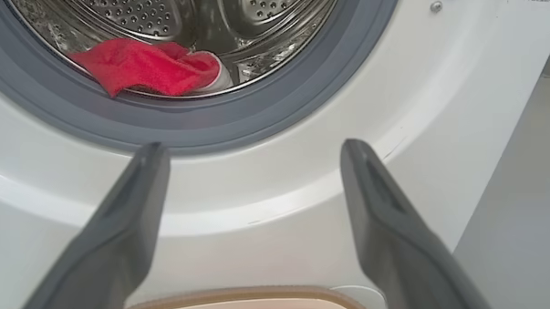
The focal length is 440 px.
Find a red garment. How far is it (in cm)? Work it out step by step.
Pixel: (126, 62)
Edge pixels: (84, 67), (219, 66)
Size in pixels = sqrt((219 - 84)^2 + (67 - 66)^2) = 135 px
Actual size ≈ 12.9 cm
Distance from the camera = focal length * actual size / size in pixels = 440 * 12.9 / 135 = 42.0 cm
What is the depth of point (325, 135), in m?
0.39
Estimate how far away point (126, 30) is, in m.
0.68
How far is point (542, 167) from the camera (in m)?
0.93
